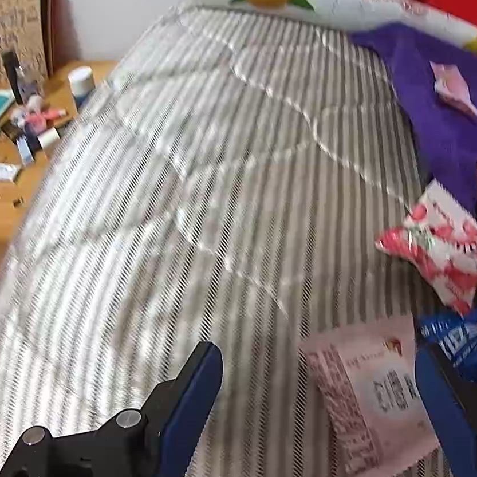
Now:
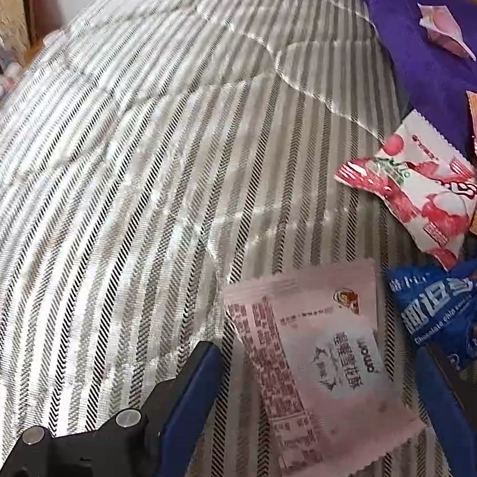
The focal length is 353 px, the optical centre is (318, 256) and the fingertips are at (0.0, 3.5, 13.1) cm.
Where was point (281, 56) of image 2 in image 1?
[317, 125]
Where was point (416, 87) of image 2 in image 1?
[435, 159]
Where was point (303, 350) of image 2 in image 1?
[365, 384]
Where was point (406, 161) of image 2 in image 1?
[429, 227]
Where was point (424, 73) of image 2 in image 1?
[442, 147]
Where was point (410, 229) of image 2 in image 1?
[435, 286]
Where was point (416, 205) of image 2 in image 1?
[439, 266]
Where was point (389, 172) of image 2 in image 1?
[418, 239]
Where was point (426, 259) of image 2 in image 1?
[446, 308]
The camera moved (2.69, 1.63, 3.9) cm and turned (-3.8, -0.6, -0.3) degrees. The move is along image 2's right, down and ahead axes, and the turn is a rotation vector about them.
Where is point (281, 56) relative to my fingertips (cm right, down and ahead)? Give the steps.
Match in image 1: (317, 125)
Lens distortion: too large to triangulate
Depth ≈ 20.1 cm
Right of the camera ≈ -2.4 cm
Down from the camera ≈ -13.0 cm
Offset = (right, down, depth) − fingertips = (-2.4, -13.0, 20.1) − (0.0, 3.5, 13.1) = (-2.4, -16.5, 7.0) cm
Would the fingertips close on that exact spot? no
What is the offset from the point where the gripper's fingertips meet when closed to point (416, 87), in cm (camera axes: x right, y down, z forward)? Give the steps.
Match in image 1: (435, 159)
Lens distortion: too large to triangulate
Depth ≈ 16.8 cm
Right of the camera ≈ 5.2 cm
Down from the camera ≈ -9.1 cm
Offset = (right, down, depth) − fingertips = (5.2, -9.1, 16.8) − (0.0, 3.5, 13.1) = (5.2, -12.6, 3.7) cm
Would the fingertips close on that exact spot? no
